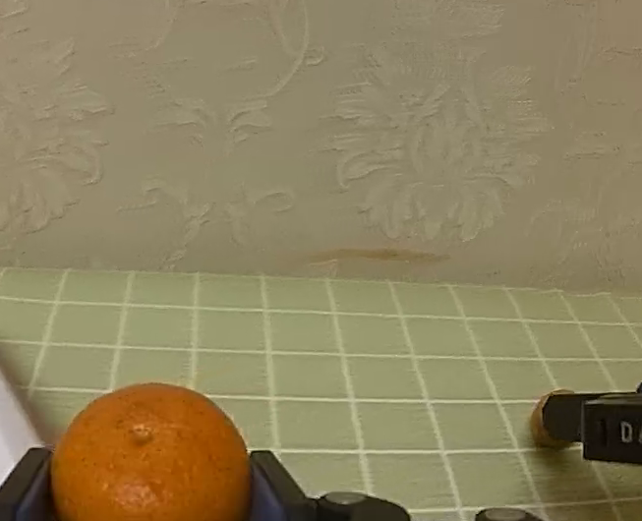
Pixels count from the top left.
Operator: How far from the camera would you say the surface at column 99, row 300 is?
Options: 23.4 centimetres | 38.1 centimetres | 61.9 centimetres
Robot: 38.1 centimetres
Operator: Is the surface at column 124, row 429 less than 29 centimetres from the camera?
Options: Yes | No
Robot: Yes
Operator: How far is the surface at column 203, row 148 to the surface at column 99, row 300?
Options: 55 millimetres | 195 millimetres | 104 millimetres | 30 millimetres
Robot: 104 millimetres
